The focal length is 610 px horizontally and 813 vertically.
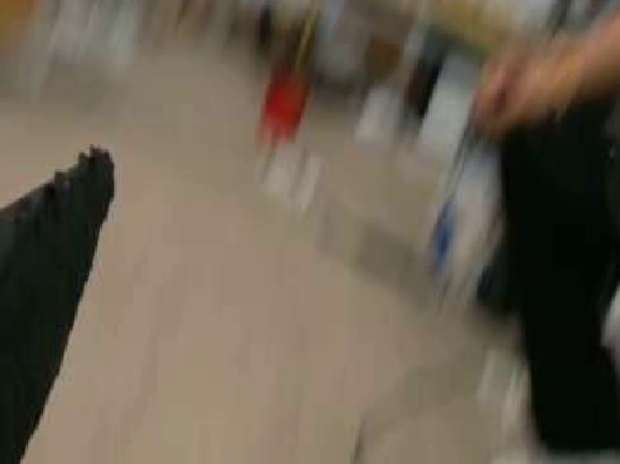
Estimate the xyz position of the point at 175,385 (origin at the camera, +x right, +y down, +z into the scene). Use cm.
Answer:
(-23.8, 20.2, 112.0)

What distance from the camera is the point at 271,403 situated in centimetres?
119.0

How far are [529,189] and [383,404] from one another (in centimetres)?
60.9

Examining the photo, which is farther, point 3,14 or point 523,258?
point 3,14

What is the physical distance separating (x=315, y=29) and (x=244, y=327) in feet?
9.206

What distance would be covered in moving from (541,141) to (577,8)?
1191 mm

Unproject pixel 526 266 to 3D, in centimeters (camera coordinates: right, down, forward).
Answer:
(30.0, 3.4, 85.1)

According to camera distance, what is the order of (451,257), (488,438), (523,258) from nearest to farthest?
(523,258) → (488,438) → (451,257)

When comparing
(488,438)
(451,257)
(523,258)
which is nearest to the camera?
(523,258)

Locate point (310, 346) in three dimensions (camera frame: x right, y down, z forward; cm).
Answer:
(0.4, 19.0, 141.5)

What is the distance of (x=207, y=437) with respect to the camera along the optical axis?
104.5 centimetres

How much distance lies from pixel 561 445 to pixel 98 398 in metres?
0.705

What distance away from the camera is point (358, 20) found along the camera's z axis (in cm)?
425.3

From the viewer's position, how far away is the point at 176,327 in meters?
1.268

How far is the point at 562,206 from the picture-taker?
82.6cm

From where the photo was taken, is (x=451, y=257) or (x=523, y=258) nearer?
(x=523, y=258)

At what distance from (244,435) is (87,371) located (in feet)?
0.905

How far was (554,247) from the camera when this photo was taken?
836 millimetres

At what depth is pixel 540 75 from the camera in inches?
34.26

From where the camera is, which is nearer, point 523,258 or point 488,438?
point 523,258

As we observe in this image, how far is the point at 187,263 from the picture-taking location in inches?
59.41

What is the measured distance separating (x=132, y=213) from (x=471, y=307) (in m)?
1.088

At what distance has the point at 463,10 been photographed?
3.741m
